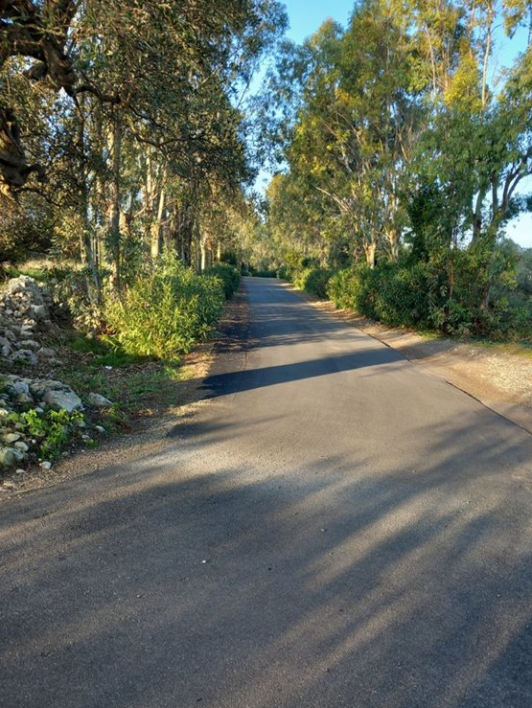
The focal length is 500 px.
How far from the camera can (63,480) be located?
15.4 feet

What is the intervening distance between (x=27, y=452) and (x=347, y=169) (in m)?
23.9

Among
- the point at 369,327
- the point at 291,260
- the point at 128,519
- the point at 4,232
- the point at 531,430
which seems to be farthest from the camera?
the point at 291,260

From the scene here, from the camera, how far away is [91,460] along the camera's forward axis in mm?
5234

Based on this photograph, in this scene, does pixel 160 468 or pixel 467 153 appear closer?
pixel 160 468

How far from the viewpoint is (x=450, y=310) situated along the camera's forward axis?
15.6 meters

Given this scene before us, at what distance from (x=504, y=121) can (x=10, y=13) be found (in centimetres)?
1301

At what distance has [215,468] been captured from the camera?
16.9ft

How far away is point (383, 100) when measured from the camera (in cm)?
2243

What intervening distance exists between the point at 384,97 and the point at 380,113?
670mm

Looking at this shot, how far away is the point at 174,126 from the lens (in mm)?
8278

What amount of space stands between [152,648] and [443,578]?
6.29 ft

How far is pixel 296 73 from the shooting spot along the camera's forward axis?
25524 millimetres

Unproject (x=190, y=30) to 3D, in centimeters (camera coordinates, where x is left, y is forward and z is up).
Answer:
(88, 590, 379)

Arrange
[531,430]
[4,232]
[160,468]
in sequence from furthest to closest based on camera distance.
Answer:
[4,232]
[531,430]
[160,468]

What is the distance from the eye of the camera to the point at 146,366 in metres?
10.1

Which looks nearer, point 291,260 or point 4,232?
point 4,232

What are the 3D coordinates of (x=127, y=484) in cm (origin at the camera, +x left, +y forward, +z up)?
(129, 468, -122)

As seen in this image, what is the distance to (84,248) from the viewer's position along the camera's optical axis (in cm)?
1253

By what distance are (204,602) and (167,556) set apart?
1.99 ft

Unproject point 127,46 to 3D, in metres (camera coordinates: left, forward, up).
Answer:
(1.63, 5.96, 3.63)

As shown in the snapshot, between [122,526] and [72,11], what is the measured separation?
5932 mm

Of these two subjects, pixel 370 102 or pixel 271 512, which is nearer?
pixel 271 512
